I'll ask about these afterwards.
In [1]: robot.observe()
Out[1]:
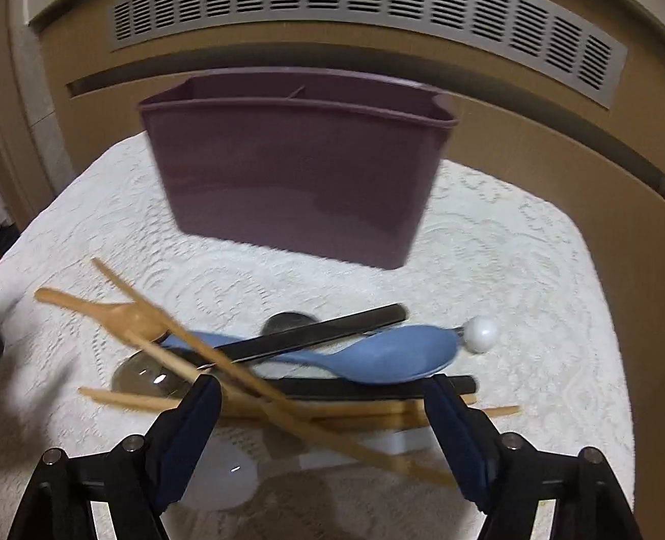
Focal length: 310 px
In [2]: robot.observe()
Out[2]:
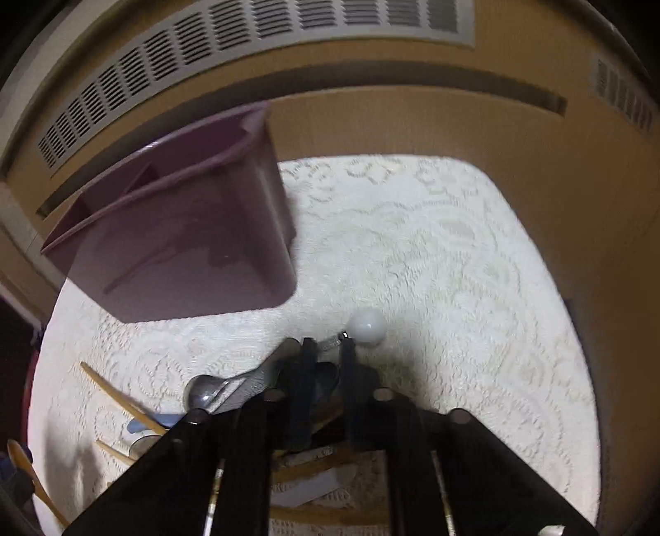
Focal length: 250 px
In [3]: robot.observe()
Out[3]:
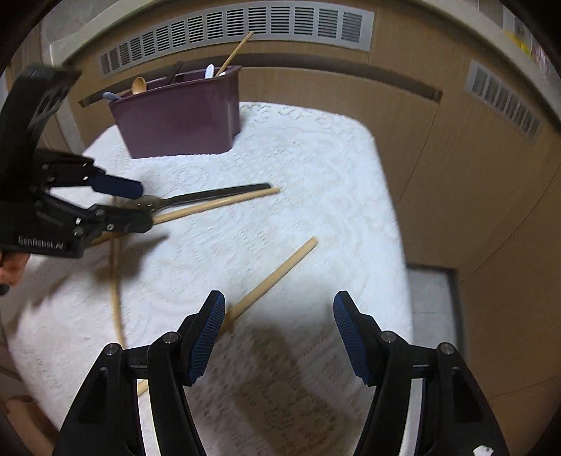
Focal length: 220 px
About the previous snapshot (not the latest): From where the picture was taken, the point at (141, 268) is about 11.9 cm away.
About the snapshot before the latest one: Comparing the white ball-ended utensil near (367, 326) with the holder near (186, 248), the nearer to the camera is the holder.
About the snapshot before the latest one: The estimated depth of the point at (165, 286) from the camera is 13.2 cm.
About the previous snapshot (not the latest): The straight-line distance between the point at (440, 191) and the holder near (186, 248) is 20.2 cm.
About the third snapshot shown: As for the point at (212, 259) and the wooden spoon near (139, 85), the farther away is the wooden spoon near (139, 85).
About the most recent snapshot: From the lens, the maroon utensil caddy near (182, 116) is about 21.6 cm away.
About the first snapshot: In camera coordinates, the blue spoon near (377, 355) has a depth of 15.3 cm.
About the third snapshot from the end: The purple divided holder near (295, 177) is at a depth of 16.7 cm.
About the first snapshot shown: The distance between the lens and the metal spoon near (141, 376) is 13.9 cm.
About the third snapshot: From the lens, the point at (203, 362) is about 7.8 cm away.
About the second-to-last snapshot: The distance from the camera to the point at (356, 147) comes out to 24.0 cm.
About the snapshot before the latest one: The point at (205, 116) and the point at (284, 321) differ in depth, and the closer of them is the point at (284, 321).
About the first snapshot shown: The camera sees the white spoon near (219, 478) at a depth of 11.3 cm.
